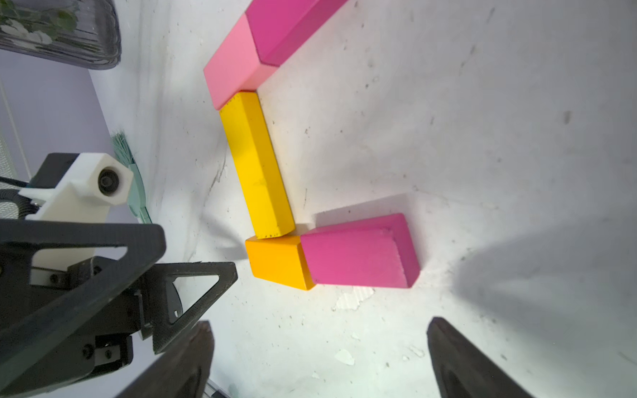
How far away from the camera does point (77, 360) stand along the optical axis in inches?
5.21

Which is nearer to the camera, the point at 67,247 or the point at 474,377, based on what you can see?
the point at 474,377

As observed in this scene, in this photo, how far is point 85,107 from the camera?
1.582ft

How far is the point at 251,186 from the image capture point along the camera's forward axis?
165 mm

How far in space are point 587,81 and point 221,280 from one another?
227 millimetres

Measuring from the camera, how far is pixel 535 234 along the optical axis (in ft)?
0.279

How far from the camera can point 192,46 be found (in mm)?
201

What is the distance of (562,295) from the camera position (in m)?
0.084

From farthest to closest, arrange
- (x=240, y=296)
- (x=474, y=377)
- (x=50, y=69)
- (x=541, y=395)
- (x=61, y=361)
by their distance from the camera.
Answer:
(x=50, y=69) → (x=240, y=296) → (x=61, y=361) → (x=541, y=395) → (x=474, y=377)

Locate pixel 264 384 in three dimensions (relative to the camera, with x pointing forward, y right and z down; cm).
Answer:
(26.2, -5.8, 18.6)

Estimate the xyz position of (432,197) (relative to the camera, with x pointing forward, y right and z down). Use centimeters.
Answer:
(10.4, 4.9, -0.1)

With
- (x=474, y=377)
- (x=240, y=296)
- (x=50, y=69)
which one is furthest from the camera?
(x=50, y=69)

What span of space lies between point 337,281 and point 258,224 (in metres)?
0.069

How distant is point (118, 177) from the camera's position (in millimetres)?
193

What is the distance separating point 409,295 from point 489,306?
1.33 inches

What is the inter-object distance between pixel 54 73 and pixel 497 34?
0.704 m

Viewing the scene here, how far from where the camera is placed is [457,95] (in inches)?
3.54

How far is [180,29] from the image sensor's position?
207mm

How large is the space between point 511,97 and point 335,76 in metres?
0.074

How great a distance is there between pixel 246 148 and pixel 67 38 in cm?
32.2

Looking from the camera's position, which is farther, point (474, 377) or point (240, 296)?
point (240, 296)

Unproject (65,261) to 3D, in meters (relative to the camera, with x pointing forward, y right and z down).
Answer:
(0.156, -0.164, 0.038)

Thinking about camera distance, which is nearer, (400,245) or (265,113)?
(400,245)
